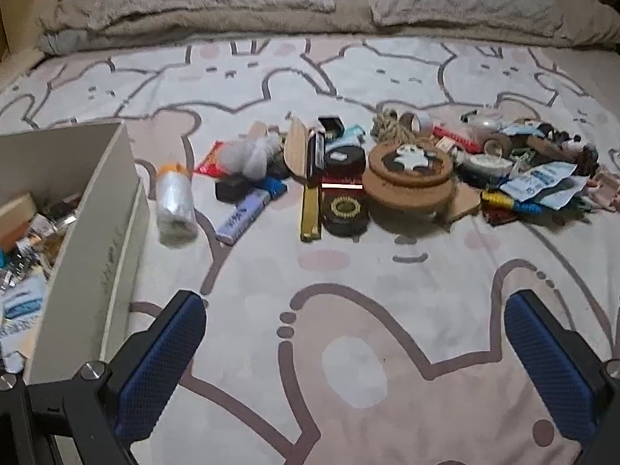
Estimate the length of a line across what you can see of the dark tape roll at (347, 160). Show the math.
Physical size ≈ 4.5 cm
Opposite edges: (325, 161), (365, 161)
Apparent size = 365 - 325 = 40 px
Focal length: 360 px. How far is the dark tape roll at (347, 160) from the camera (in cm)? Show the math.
Distance = focal length * physical size / apparent size = 360 * 4.5 / 40 = 40.5 cm
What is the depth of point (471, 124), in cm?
51.9
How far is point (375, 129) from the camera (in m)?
0.500
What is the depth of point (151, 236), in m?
0.337
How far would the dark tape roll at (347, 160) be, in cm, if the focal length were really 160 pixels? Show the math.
Distance = focal length * physical size / apparent size = 160 * 4.5 / 40 = 18.0 cm
